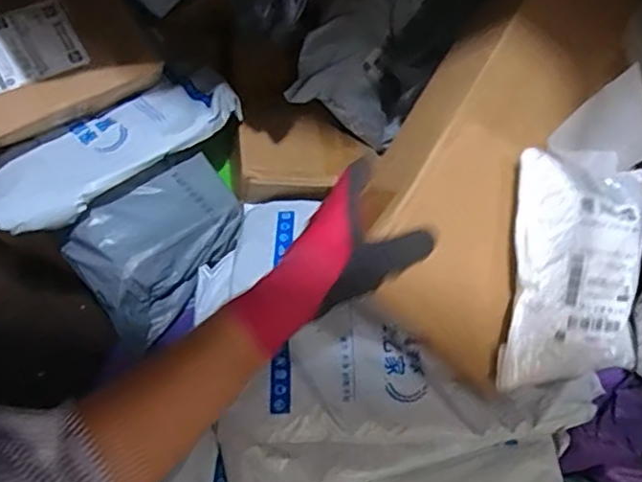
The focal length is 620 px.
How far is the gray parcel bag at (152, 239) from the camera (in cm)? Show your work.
Opposite edges: (95, 298), (232, 192)
Real size ≈ 18.8 cm
Apparent size = √((232 − 95)² + (298 − 192)²) = 173 px
Distance from the camera = focal length × real size / apparent size = 620 × 18.8 / 173 = 67.4 cm
